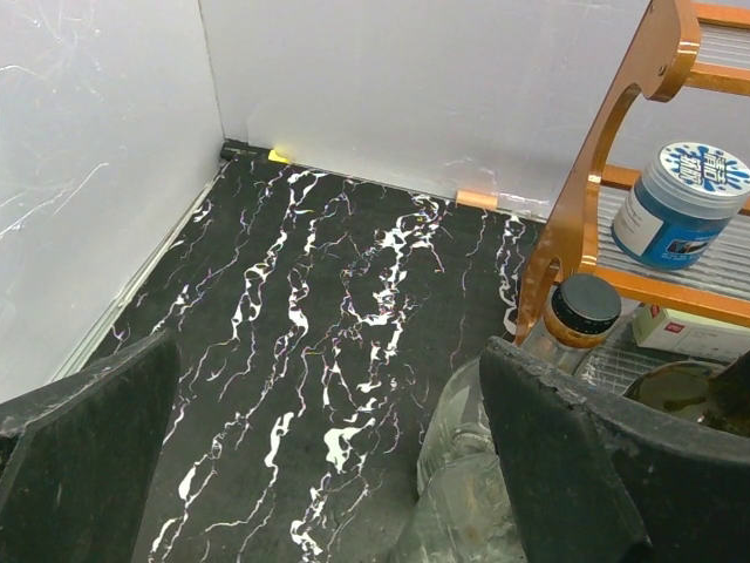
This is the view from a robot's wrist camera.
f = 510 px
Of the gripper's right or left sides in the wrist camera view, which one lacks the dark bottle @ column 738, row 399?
Left
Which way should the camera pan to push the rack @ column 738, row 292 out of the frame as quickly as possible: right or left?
Left
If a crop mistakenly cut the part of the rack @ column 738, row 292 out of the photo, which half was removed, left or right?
Right
